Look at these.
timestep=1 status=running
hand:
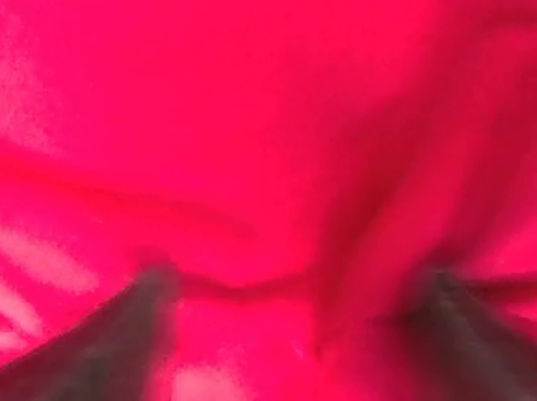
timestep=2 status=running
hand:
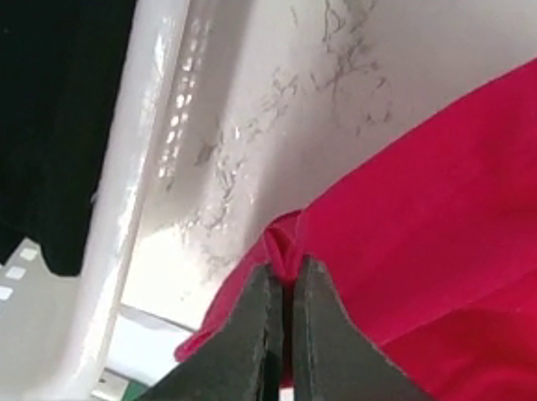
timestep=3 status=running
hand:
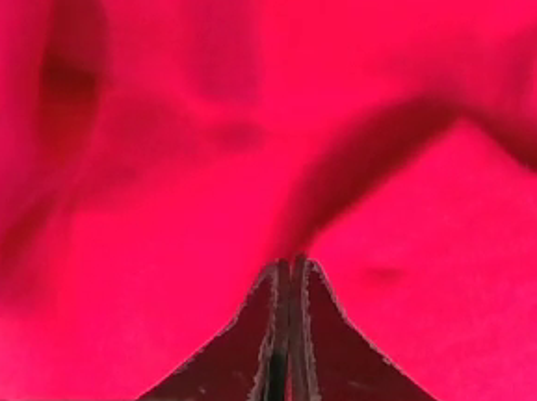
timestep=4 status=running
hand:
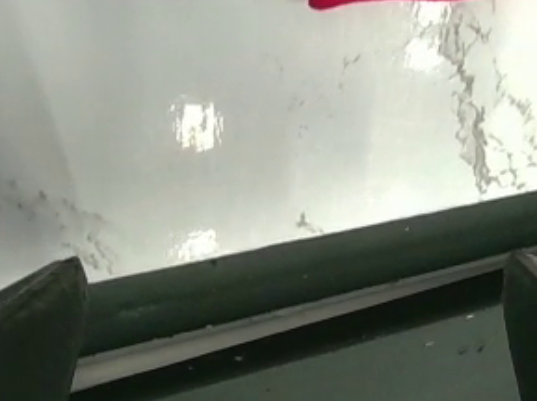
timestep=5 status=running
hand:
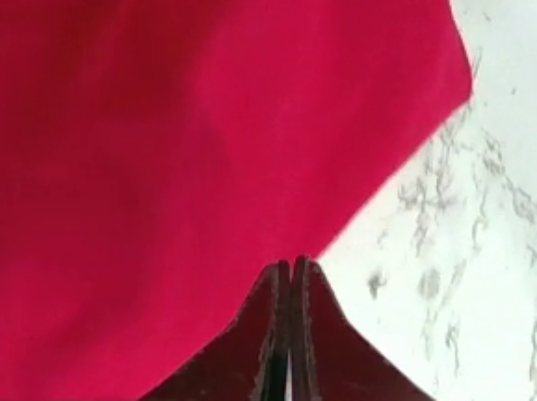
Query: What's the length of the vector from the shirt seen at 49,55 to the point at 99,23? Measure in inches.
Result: 0.5
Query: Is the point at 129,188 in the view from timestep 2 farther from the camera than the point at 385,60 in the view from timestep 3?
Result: yep
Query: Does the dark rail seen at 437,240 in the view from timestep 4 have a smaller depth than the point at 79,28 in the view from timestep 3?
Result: nope
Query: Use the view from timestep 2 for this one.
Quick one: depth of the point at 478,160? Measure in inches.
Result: 9.8
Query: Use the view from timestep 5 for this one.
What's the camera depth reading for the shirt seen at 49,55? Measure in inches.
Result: 6.5
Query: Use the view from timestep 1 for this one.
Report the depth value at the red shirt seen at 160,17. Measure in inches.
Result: 4.6
